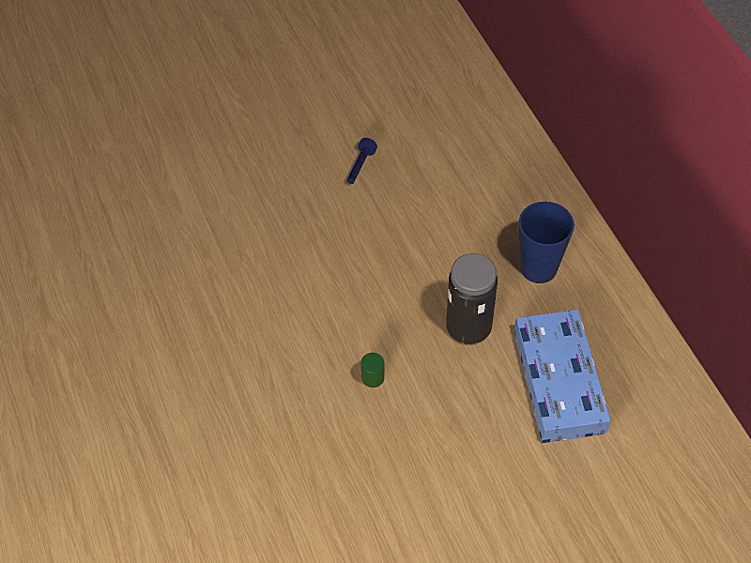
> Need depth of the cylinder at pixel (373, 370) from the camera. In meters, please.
1.55
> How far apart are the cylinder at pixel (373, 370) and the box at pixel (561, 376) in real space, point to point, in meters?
0.25
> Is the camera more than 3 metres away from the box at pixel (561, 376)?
Nope
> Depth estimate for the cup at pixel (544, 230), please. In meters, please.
1.66
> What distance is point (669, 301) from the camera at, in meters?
2.22
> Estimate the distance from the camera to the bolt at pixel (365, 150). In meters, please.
1.79
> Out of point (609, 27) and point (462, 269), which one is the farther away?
point (609, 27)
